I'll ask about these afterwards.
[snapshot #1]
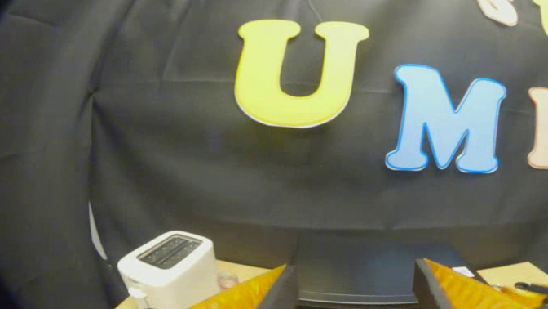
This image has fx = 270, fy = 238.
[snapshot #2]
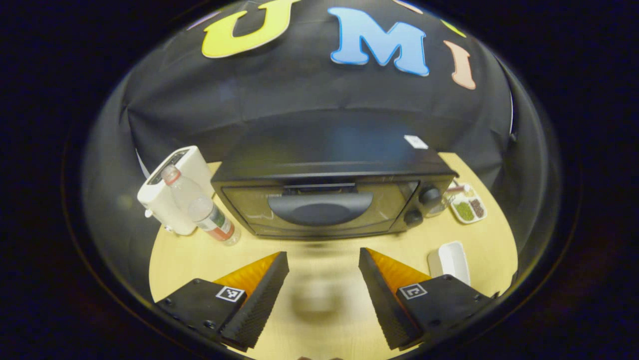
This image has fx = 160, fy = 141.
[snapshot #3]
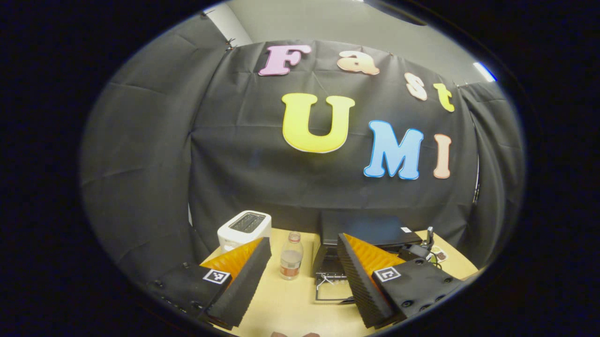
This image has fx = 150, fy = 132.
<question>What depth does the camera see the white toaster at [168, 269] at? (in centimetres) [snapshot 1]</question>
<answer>approx. 41.0 centimeters</answer>
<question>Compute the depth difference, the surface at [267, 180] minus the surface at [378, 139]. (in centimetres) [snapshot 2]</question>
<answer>approx. -5.6 centimeters</answer>
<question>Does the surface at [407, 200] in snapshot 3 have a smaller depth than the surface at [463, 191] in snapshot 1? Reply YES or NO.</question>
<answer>NO</answer>
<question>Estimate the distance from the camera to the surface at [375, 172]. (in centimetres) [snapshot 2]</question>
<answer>approx. 14.7 centimeters</answer>
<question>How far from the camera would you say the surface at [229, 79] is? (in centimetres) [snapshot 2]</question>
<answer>approx. 34.7 centimeters</answer>
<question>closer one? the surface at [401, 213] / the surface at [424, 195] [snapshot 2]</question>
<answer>the surface at [424, 195]</answer>
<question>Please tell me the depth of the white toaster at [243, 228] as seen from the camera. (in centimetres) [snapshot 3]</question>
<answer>approx. 42.0 centimeters</answer>
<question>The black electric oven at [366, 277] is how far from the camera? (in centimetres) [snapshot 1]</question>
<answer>approx. 36.8 centimeters</answer>
